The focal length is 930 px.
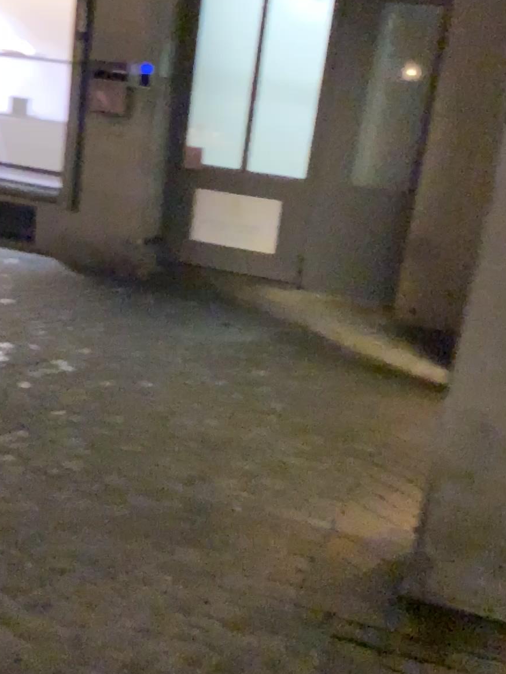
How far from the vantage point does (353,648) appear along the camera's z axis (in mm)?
2438

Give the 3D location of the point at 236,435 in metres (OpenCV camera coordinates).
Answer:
(-0.07, 0.42, 3.97)

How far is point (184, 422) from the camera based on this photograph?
4076 millimetres

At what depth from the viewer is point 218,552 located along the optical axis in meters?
2.89

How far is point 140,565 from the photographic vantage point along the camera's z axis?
9.03ft

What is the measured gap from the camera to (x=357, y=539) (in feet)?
10.1

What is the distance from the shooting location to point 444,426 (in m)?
2.62

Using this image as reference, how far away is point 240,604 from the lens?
8.50ft

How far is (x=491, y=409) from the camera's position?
258 centimetres

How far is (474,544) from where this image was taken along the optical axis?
105 inches

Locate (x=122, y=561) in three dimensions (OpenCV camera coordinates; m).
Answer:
(-0.39, 0.68, 2.77)
